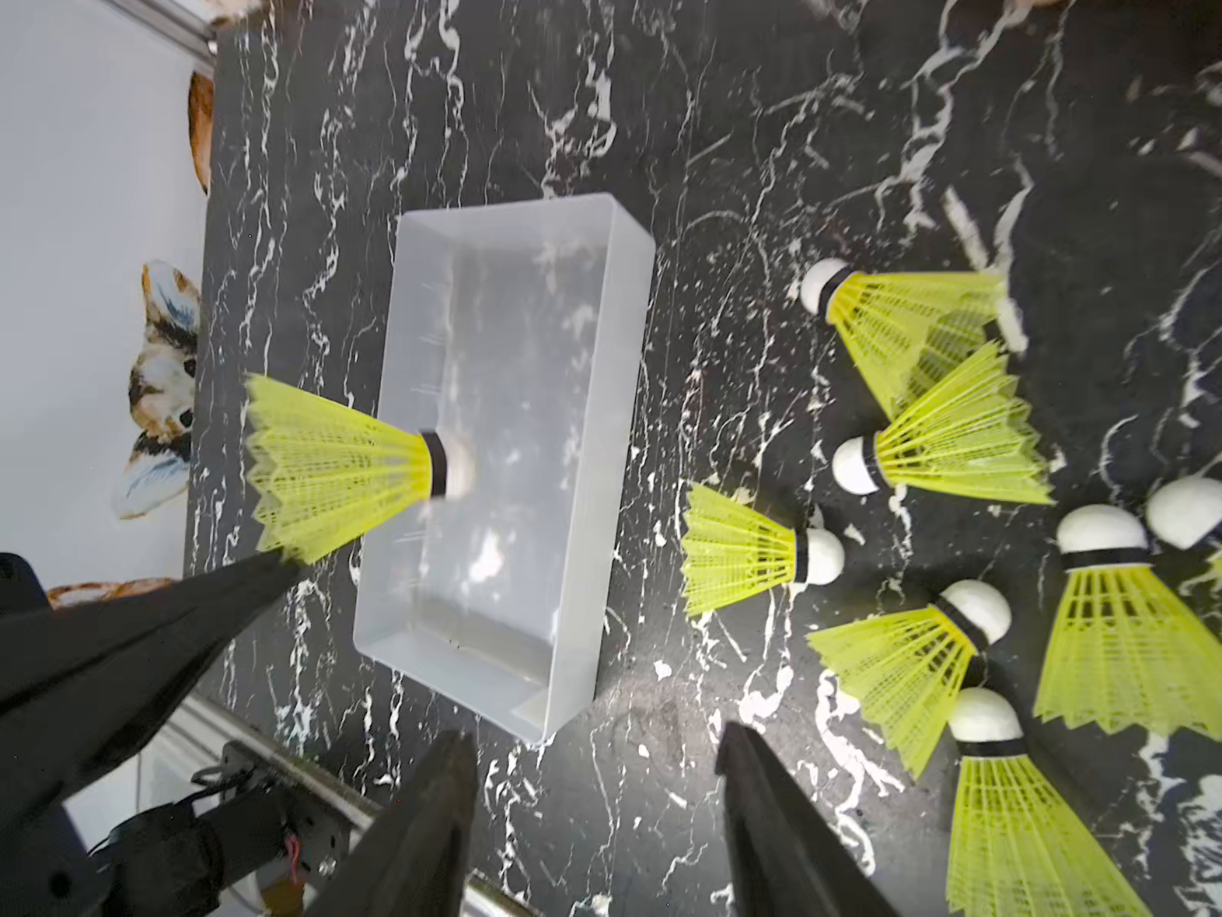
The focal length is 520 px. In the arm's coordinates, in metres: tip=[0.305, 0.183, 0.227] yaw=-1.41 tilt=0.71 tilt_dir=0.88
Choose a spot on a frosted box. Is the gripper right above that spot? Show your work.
Frosted box: at (519, 372)
Spot straight below the gripper: (793, 582)
Gap right in the image ~ -0.190 m
Gap up in the image ~ 0.121 m
Image right, in the arm's axes = (cos(yaw), sin(yaw)) = (cos(-1.41), sin(-1.41)) = (0.160, -0.987)
Image up, in the arm's axes = (-sin(yaw), cos(yaw)) = (0.987, 0.160)
Move = gap right * image right + gap up * image up = -0.190 * (0.160, -0.987) + 0.121 * (0.987, 0.160) = (0.089, 0.207) m
New position = tip + move = (0.305, 0.183) + (0.089, 0.207) = (0.394, 0.390) m
Length of the move = sqrt(0.089**2 + 0.207**2) = 0.225 m
Lined up (within 0.02 m)? 0.225 >= 0.02, so no
